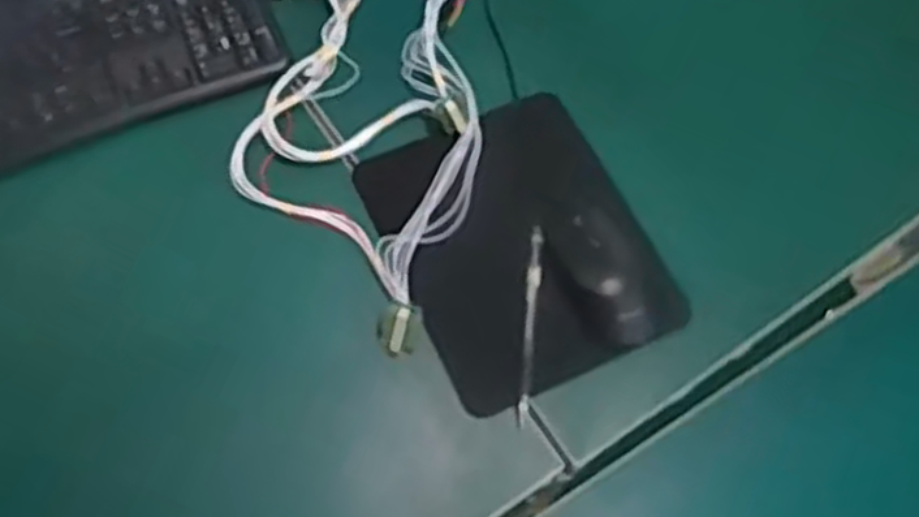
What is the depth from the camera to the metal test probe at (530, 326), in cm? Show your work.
Edges: (536, 226), (523, 425)
Physical span parallel to the image plane ≈ 15.3 cm
Span in pixels = sqrt((536 - 523)^2 + (425 - 226)^2) = 199 px
Focal length ≈ 980 px
Depth = focal length * physical span / span in pixels = 980 * 15.3 / 199 = 75.3 cm
